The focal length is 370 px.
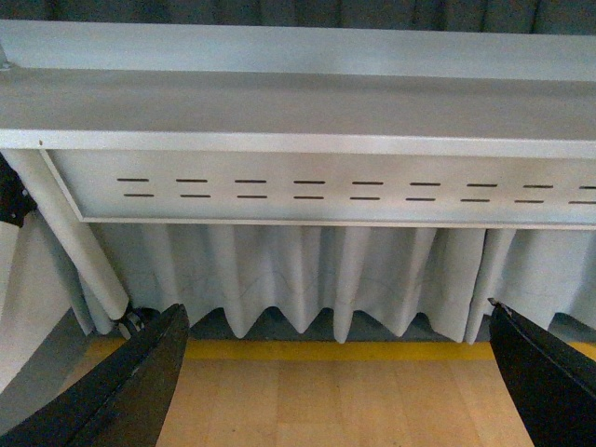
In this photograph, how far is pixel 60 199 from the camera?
1.663 feet

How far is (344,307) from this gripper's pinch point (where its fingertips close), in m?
0.671

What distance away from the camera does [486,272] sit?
0.700 meters

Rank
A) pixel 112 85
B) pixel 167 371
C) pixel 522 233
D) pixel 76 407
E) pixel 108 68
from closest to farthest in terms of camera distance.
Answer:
pixel 76 407, pixel 167 371, pixel 112 85, pixel 108 68, pixel 522 233

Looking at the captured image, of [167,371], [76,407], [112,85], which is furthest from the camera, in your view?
[112,85]

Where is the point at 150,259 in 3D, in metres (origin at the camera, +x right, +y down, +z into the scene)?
(-0.288, 0.059, 0.725)

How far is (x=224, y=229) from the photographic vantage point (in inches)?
26.37

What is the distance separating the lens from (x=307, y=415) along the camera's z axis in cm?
67.9

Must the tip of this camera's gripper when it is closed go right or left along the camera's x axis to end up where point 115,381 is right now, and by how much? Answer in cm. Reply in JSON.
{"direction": "left", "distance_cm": 4.3}

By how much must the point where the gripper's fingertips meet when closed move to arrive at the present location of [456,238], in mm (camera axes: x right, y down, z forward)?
(282, -3, 575)

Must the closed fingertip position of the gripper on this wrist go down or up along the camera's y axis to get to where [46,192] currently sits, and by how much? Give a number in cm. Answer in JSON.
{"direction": "up", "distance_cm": 7.0}

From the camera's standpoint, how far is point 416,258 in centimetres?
72.0

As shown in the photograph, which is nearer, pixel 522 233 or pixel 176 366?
pixel 176 366

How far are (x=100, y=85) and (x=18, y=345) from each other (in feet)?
1.385

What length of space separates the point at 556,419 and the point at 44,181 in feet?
1.844

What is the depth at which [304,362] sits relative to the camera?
766 millimetres

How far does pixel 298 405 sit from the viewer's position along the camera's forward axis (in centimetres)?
69.4

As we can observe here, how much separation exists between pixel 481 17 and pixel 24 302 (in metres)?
0.860

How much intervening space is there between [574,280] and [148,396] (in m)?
0.910

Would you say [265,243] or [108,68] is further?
[265,243]

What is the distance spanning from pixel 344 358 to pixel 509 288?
1.233ft

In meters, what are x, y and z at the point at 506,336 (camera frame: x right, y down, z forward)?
(0.051, 0.026, 0.090)

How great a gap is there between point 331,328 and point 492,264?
1.182 ft

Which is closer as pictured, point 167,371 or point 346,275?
point 167,371

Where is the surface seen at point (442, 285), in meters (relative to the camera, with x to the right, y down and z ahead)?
(0.291, 0.113, 0.744)

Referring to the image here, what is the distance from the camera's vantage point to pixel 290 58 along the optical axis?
0.529 m

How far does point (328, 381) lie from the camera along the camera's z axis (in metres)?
0.734
